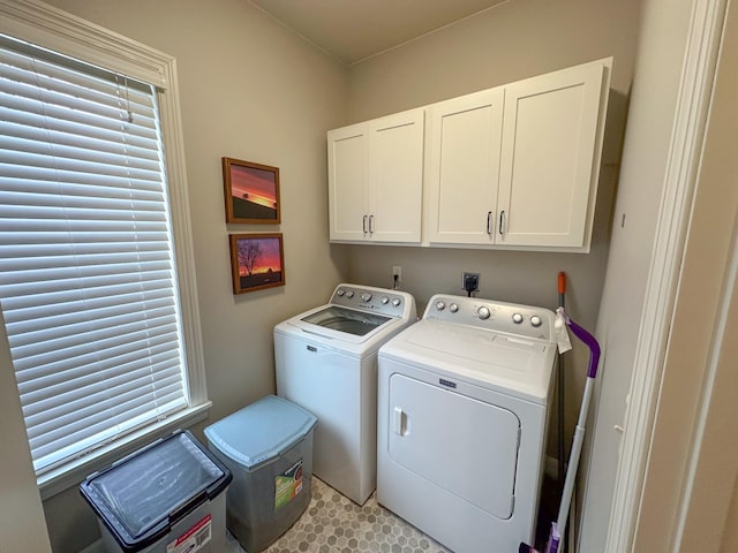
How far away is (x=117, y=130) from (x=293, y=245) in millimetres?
1062

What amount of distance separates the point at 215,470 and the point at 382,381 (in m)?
0.82

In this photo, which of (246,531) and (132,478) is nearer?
(132,478)

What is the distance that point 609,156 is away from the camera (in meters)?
1.46

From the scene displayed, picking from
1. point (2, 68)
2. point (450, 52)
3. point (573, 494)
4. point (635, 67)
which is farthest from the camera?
point (450, 52)

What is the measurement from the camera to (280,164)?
1883 mm

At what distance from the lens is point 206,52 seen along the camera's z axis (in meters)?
1.46

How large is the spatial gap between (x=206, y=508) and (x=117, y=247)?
117 cm

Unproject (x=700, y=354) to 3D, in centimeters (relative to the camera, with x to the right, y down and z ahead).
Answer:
(45, 11, 38)

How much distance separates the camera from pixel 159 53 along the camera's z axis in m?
1.28

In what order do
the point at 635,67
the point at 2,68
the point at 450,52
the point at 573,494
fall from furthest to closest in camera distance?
the point at 450,52 → the point at 573,494 → the point at 635,67 → the point at 2,68

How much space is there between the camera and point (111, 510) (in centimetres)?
101

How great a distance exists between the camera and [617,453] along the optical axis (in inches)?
24.3

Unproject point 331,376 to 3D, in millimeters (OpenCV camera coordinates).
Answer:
(-210, 559, 1571)

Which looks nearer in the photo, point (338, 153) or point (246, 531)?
point (246, 531)

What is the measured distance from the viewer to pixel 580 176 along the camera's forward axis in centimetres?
129

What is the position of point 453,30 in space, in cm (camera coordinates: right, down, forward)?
(54, -158, 180)

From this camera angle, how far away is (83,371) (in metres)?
1.20

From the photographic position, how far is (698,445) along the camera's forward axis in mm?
384

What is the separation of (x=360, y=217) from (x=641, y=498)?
1.82 meters

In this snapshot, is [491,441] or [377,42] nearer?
[491,441]

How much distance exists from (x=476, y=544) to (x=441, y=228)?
5.19 feet

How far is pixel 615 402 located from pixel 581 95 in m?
1.27
